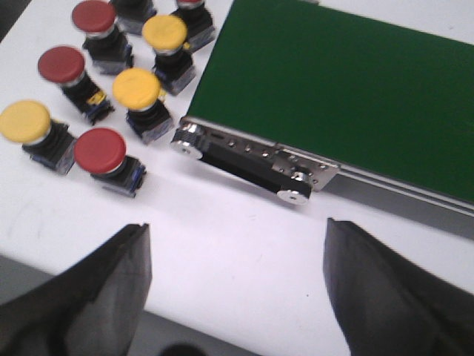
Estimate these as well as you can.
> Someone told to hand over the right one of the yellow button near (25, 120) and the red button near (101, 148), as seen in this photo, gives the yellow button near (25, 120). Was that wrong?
yes
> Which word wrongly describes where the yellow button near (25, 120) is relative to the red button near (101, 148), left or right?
right
